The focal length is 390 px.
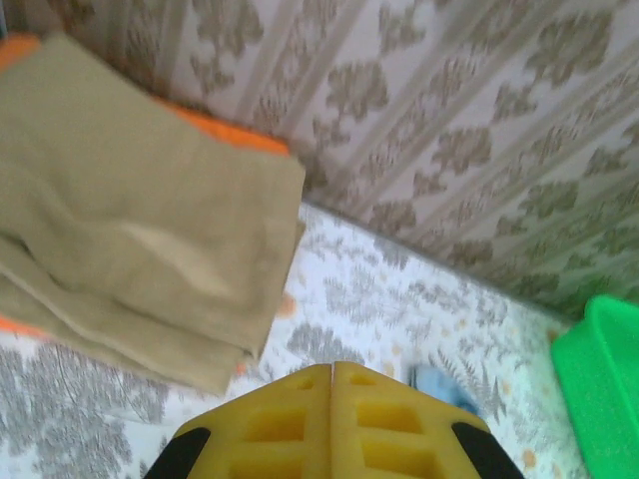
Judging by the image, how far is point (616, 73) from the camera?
0.355 meters

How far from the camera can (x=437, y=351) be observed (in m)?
0.481

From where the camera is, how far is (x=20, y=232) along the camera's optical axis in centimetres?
25.7

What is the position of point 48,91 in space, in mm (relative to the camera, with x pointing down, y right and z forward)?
(-126, -232, 325)

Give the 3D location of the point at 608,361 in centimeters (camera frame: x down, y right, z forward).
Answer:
(15.0, 35.3, 47.5)

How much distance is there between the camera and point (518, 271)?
60.4 centimetres

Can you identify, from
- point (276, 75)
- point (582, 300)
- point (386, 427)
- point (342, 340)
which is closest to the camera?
point (386, 427)

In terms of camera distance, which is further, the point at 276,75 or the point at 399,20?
the point at 276,75

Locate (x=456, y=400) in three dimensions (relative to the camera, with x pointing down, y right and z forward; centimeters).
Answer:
(18.6, 15.5, 44.7)

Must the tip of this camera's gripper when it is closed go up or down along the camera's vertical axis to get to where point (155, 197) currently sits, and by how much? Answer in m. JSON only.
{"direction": "up", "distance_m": 0.072}

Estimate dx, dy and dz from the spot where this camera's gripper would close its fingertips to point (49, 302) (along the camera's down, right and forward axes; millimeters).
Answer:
(3, -165, 136)

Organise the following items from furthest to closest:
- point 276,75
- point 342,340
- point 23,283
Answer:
point 342,340 → point 276,75 → point 23,283

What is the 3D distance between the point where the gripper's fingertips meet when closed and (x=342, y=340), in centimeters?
34.2

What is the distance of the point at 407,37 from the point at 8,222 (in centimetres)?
34.8

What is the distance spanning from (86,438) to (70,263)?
13.0 cm

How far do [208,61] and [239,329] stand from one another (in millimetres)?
278

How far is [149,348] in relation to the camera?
247 millimetres

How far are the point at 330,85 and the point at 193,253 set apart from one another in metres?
0.225

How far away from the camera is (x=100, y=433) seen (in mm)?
287

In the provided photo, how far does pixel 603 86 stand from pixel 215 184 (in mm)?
382

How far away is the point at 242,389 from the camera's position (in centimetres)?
35.1

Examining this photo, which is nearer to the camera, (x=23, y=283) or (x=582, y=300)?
(x=23, y=283)

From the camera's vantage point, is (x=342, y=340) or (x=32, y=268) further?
(x=342, y=340)

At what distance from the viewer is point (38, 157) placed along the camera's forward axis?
11.68 inches

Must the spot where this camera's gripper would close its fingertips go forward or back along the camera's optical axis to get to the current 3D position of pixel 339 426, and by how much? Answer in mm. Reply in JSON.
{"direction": "back", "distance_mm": 30}

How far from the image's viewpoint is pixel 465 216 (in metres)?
0.523

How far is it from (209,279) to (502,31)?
327mm
